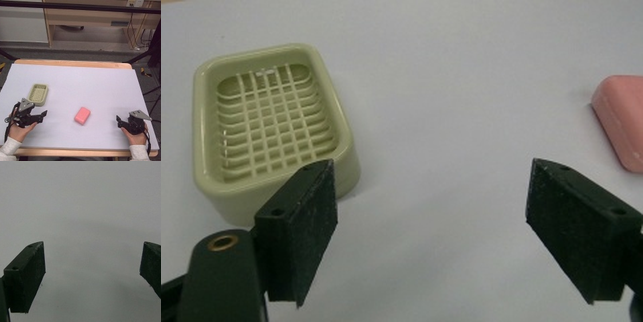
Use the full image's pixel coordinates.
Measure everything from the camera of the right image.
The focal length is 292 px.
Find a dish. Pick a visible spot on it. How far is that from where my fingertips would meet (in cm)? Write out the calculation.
Where the fingertips would meet: at (426, 180), depth ≈ 11.4 cm
Dish: at (272, 126), depth ≈ 18.9 cm
Ahead = object depth - fingertip depth = 18.9 - 11.4 = 7.5 cm
Right of the fingertips ≈ -9.4 cm
Down from the fingertips ≈ -3.0 cm
Straight-line distance = √(ahead² + right² + down²) = √(7.5² + (-9.4)² + (-3.0)²) = 12.4 cm
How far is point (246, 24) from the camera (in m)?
0.291
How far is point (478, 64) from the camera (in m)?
0.266
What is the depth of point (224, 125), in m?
0.186
